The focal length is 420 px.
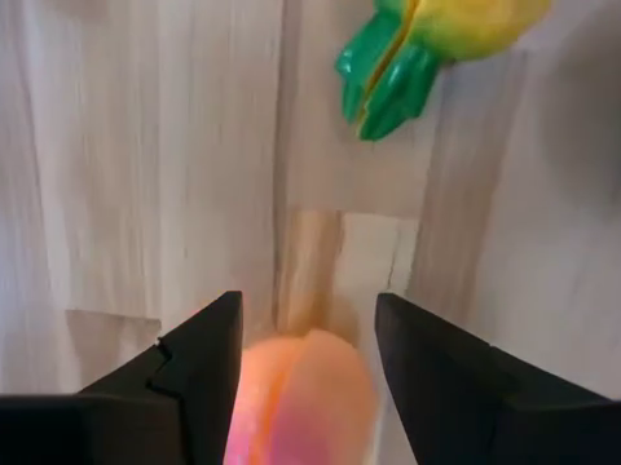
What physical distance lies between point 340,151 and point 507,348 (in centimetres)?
9.4

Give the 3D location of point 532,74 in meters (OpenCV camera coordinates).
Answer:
(0.065, -0.047, 0.129)

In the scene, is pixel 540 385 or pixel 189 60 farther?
pixel 189 60

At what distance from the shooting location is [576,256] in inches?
5.75

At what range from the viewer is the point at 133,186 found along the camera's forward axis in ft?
0.462

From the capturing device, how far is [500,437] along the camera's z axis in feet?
0.200

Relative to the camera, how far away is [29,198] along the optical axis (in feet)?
0.468

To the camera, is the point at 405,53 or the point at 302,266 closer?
the point at 405,53

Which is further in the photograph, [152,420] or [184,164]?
[184,164]

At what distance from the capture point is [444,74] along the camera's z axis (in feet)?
0.424

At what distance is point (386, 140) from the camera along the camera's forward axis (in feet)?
0.443

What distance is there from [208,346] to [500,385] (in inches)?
1.82

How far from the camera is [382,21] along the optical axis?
0.102 meters

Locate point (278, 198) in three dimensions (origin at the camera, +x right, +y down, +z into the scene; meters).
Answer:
(-0.011, -0.012, 0.141)

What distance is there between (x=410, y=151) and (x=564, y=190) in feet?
0.165

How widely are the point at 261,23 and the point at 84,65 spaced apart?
59 mm

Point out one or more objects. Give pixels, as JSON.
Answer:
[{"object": "orange-pink peach", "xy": [302, 393]}, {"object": "fruit", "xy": [250, 389]}]

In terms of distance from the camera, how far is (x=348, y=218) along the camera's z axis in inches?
5.63
